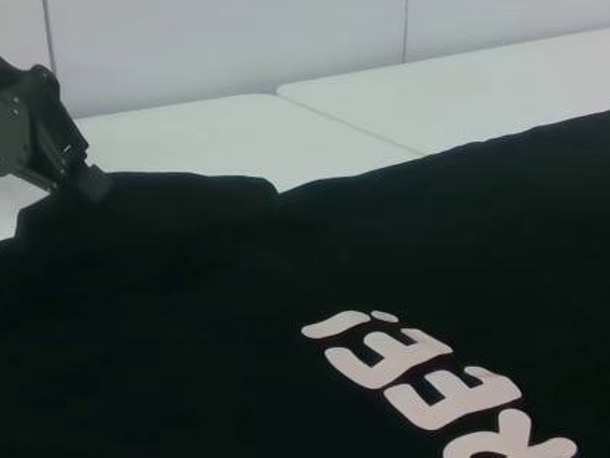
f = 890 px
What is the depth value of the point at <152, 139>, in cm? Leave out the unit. 74.0
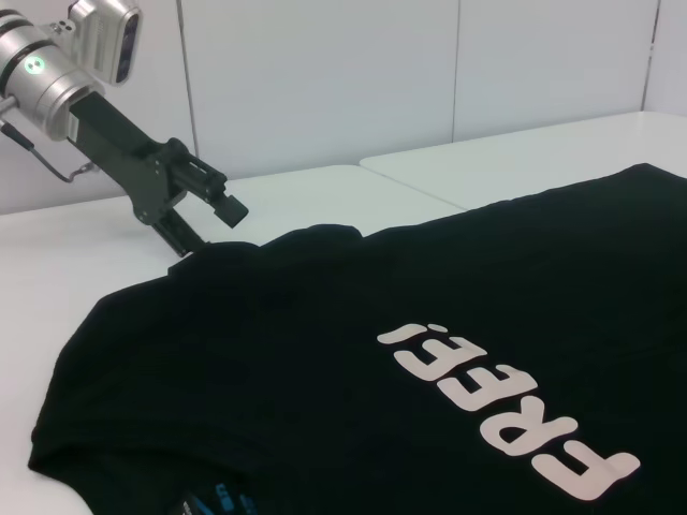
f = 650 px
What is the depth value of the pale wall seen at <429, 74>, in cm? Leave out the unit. 91.1
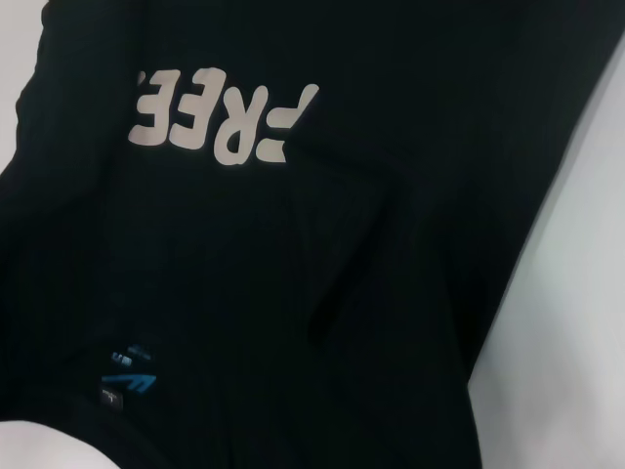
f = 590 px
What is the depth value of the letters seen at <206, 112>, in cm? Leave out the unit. 37.7
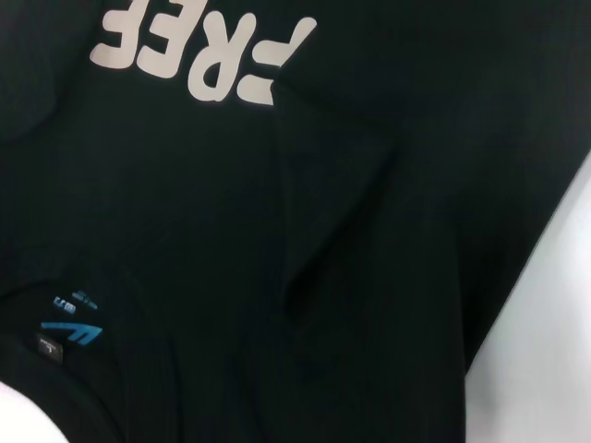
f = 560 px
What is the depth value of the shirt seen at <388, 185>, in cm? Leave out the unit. 24.0
